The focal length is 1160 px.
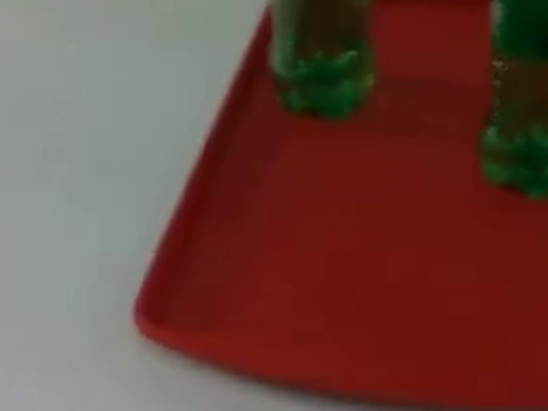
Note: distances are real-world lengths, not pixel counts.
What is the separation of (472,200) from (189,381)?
0.629 feet

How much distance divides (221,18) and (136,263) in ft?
0.791

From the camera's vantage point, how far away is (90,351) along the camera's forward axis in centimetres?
57.1

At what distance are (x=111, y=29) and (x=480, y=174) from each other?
28.3 centimetres

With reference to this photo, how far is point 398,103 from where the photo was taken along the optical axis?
2.318ft

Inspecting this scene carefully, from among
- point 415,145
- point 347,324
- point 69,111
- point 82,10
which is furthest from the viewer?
point 82,10

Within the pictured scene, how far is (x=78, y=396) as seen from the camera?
0.550m

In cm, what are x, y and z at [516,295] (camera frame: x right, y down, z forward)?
(12.2, 4.6, 58.0)

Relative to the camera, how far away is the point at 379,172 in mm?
658

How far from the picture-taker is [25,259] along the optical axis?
0.623 meters

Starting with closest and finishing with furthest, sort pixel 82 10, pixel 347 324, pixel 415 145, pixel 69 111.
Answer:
pixel 347 324 < pixel 415 145 < pixel 69 111 < pixel 82 10

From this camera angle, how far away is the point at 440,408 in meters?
0.532

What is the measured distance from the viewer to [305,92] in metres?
0.693

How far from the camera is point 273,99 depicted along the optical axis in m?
0.716

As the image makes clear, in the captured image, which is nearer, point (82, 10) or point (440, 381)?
point (440, 381)

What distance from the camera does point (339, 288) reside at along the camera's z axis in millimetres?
591

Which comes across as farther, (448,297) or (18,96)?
(18,96)

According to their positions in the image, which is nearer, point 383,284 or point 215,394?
point 215,394

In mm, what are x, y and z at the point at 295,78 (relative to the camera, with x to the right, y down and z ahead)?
(13, -76, 689)

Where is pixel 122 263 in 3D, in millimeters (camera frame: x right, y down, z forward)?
(-80, 31, 617)

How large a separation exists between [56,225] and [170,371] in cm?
12.9

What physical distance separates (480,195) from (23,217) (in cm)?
25.3

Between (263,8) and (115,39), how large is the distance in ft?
0.339
